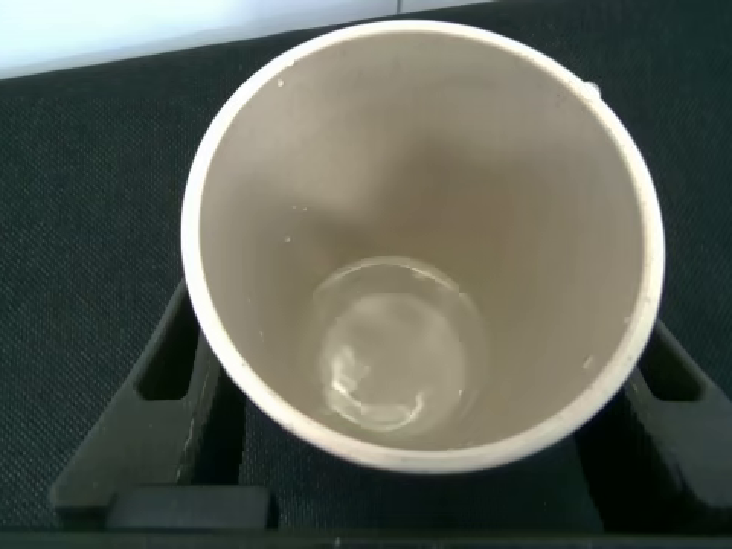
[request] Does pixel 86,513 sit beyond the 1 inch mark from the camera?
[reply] Yes.
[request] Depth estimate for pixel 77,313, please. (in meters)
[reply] 0.176
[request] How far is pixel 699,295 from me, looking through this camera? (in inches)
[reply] 7.0
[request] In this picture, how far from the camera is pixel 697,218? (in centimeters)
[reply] 18.7
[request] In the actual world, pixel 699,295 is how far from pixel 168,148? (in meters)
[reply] 0.208
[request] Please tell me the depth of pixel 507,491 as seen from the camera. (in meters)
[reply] 0.157
